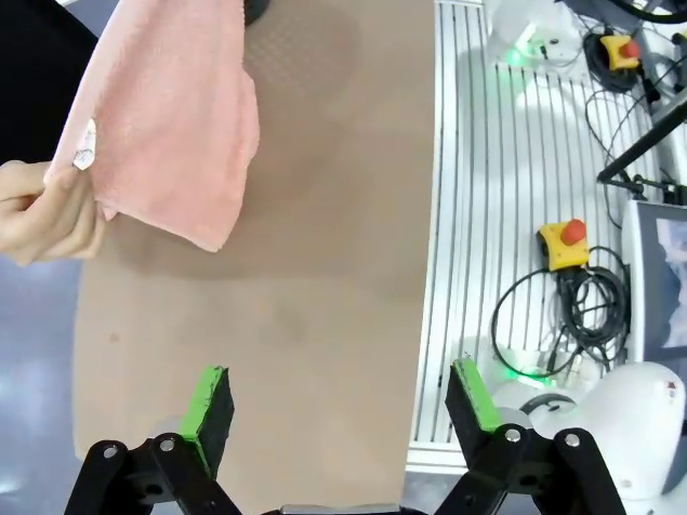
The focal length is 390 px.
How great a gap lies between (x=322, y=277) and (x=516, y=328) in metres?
0.368

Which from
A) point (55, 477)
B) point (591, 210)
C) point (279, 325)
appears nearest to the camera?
point (279, 325)

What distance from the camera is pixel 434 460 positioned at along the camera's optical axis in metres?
0.636

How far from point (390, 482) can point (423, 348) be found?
24.2 centimetres

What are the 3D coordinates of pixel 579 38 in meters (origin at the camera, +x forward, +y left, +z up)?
(0.663, -0.523, 0.488)

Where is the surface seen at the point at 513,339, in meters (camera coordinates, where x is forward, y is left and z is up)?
(0.652, -0.306, -0.146)

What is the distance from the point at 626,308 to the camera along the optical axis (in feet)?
2.048

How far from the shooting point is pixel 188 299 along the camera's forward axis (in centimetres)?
57.4

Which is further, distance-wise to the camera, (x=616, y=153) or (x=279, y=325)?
(x=616, y=153)

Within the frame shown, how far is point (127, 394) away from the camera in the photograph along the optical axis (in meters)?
0.558

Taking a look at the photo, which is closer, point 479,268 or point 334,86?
point 334,86

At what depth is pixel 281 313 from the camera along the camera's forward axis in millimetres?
558

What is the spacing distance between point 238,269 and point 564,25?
0.800m

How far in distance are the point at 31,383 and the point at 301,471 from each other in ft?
4.722

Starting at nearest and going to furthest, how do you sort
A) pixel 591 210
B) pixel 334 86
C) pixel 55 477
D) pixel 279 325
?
pixel 279 325
pixel 334 86
pixel 591 210
pixel 55 477

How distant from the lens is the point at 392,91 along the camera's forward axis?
0.597m

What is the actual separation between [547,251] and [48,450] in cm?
188.6

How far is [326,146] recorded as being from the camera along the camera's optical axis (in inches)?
23.29

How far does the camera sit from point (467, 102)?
0.727 m

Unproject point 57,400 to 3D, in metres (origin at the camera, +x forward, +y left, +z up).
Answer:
(1.193, 1.136, -0.565)

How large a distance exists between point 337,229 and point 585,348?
1.563ft

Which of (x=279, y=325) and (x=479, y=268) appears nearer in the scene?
(x=279, y=325)

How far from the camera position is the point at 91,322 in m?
0.584
